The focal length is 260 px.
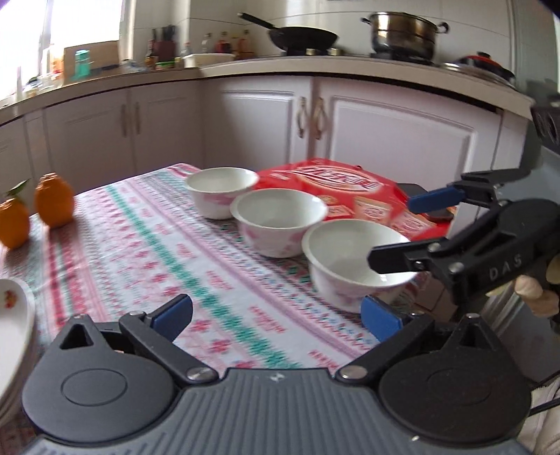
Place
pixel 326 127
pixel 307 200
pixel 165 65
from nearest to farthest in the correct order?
pixel 307 200
pixel 326 127
pixel 165 65

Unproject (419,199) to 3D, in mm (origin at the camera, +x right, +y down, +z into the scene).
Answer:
(129, -33, 212)

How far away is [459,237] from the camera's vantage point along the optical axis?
4.38 inches

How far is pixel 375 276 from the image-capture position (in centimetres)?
26.7

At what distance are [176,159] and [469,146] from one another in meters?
1.183

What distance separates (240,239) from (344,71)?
592 millimetres

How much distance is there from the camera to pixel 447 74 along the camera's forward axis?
0.438 meters

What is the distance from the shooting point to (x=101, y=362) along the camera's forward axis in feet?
0.176

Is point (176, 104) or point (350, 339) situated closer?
point (350, 339)

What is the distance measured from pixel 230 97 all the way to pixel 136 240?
0.894m

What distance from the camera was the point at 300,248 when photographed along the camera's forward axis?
283 mm

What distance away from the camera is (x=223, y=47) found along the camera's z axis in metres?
1.186

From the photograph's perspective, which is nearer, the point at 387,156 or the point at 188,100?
the point at 387,156

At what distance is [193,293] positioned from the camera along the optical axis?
24.6 centimetres

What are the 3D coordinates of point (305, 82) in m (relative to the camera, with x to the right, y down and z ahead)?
(0.091, -0.494, 0.738)

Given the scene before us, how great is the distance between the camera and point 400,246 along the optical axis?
0.454 feet

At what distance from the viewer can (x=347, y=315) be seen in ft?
0.750

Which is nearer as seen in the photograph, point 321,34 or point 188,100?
point 321,34

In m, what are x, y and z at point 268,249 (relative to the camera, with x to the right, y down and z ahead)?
(-0.010, 0.015, 0.279)

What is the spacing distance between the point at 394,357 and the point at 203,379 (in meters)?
0.052

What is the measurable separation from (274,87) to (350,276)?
0.803 meters

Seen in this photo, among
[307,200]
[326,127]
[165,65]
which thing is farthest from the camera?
[165,65]

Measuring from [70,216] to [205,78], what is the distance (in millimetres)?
981
